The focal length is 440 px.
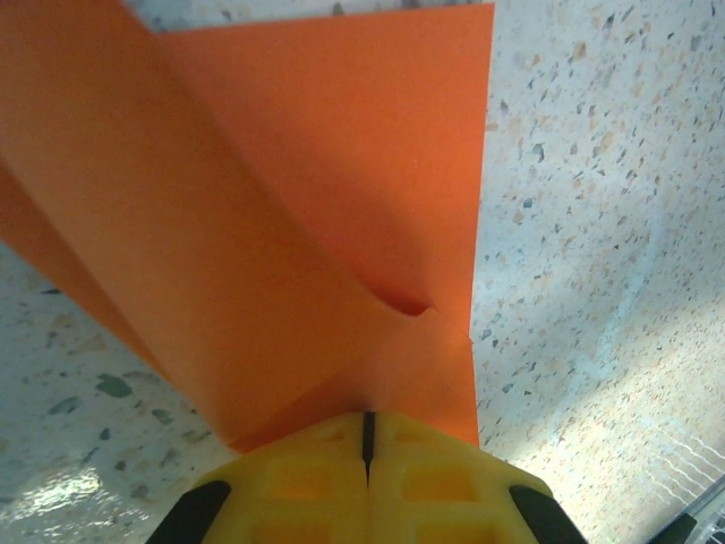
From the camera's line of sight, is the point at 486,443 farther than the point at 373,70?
Yes

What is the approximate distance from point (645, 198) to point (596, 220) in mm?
22

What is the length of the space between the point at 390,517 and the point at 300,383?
28 mm

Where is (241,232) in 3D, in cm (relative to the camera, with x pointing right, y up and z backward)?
(-1.7, 0.5, -6.1)

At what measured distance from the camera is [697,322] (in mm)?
189

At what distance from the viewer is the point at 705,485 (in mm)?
401

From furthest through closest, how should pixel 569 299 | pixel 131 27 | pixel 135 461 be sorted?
1. pixel 569 299
2. pixel 135 461
3. pixel 131 27

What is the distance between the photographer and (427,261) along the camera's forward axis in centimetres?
8.2

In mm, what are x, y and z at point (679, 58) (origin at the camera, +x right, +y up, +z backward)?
(73, 49, -101)

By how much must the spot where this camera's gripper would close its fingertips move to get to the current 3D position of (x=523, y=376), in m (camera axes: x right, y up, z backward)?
(0.044, 0.005, -0.030)

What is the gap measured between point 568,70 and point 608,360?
10.9 cm

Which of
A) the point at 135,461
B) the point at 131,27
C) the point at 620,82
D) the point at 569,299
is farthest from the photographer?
the point at 569,299

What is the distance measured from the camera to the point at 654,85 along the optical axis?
10.0 centimetres

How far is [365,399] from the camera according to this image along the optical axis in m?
0.088

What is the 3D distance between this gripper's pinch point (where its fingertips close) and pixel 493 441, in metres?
0.055

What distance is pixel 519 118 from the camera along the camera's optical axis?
81 mm

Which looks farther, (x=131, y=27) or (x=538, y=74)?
(x=538, y=74)

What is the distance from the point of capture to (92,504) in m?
0.066

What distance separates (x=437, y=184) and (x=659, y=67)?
0.215 feet

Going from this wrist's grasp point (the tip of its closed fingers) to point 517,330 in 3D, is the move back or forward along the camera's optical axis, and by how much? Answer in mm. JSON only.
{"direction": "forward", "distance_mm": 18}

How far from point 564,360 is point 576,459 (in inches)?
2.78

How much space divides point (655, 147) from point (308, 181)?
0.319ft

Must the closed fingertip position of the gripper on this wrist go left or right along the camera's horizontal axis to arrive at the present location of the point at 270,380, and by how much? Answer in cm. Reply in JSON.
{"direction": "left", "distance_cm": 1.7}

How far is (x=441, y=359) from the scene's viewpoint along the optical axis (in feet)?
0.316

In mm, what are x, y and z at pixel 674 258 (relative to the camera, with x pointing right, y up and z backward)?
(106, 4, -148)

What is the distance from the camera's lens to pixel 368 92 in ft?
0.205
